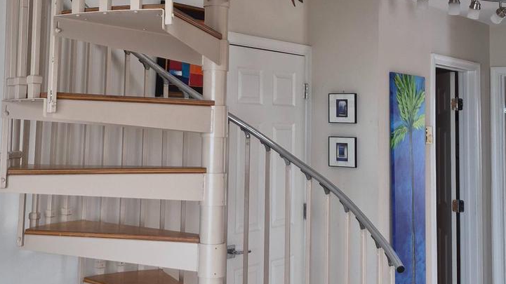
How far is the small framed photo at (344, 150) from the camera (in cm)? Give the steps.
Opposite edges: (342, 136), (342, 168)
Physical size: about 19.2 cm
Size in pixels = 168 - 136 = 32 px
Focal length: about 720 px
Distance = focal length * physical size / size in pixels = 720 * 19.2 / 32 = 432.0 cm
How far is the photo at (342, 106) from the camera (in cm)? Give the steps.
Opposite edges: (342, 92), (342, 124)
Physical size: about 19.2 cm
Size in pixels = 124 - 92 = 32 px
Distance = focal length * physical size / size in pixels = 720 * 19.2 / 32 = 432.0 cm
